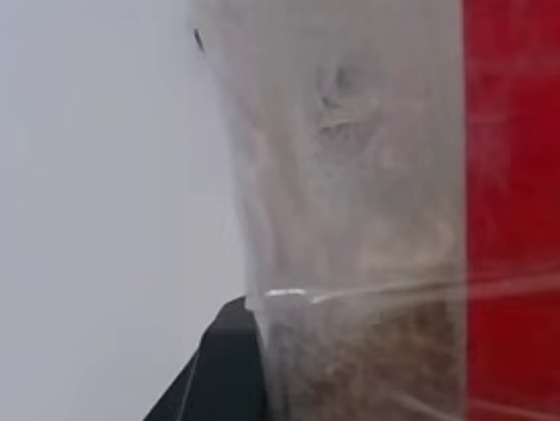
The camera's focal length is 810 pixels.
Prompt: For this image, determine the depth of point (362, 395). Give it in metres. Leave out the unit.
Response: 0.063

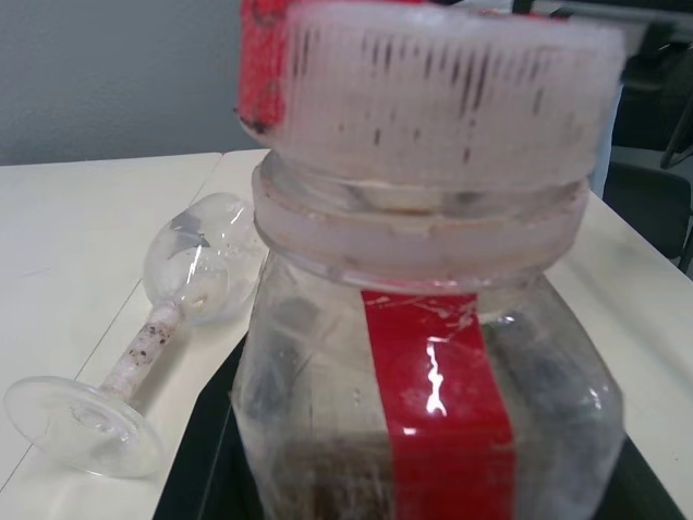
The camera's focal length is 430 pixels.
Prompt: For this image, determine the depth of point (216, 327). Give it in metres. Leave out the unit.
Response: 0.285

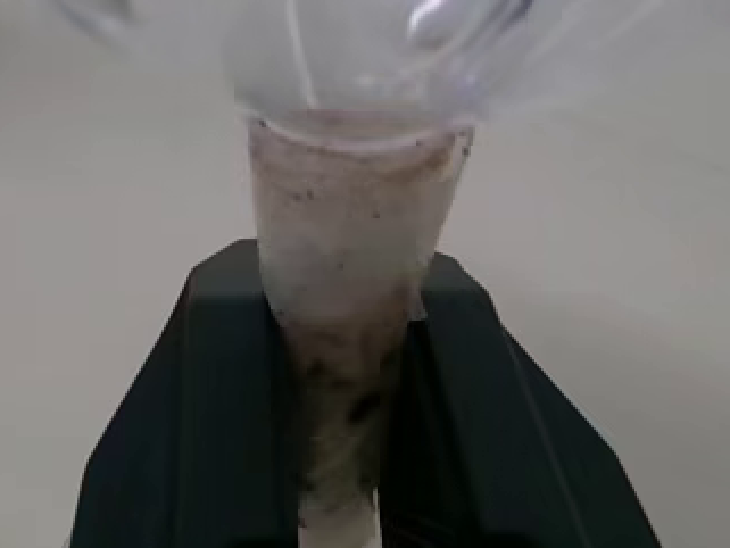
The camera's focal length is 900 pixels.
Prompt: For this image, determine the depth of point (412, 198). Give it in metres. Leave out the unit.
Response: 0.065

